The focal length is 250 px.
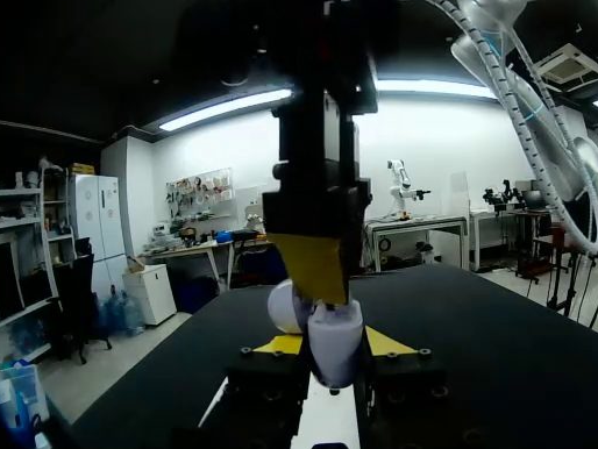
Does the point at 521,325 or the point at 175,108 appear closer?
the point at 521,325

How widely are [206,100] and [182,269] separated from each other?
2.348 metres

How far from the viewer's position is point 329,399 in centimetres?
20.4

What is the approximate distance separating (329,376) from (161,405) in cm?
26.8

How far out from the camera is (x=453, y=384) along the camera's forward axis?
181 millimetres

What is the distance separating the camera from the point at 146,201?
10.809 ft

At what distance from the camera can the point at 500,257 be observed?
2.667 metres

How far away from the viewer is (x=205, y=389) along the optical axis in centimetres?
24.8

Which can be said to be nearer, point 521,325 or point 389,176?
point 521,325

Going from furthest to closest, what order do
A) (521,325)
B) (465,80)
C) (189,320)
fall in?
1. (465,80)
2. (189,320)
3. (521,325)

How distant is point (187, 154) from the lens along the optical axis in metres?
3.370

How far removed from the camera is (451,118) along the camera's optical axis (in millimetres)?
2763

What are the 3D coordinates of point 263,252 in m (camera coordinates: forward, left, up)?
(2.832, 0.417, -0.326)

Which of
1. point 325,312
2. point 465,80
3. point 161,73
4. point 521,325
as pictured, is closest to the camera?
point 325,312

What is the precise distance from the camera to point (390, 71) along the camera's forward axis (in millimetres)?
2553

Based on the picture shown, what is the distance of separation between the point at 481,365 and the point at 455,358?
0.121ft

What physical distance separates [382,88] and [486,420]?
325.6 centimetres

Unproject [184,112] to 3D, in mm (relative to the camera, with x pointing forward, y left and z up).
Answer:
(2971, 1686, 1583)

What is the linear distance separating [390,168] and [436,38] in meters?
2.147

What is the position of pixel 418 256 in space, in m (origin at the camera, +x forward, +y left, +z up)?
(2.782, -1.475, -0.395)

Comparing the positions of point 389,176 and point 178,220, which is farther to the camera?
point 178,220

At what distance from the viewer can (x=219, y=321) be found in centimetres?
47.8

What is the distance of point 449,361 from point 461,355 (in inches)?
0.81
